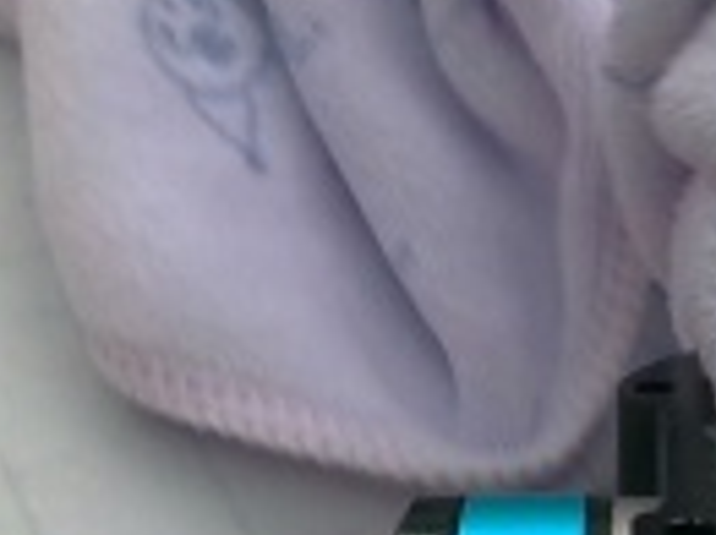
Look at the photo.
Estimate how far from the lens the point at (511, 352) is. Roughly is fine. 6 inches
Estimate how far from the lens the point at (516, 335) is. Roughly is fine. 6 inches
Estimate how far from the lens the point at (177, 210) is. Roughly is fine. 6 inches
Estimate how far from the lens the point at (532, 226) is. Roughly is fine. 6 inches
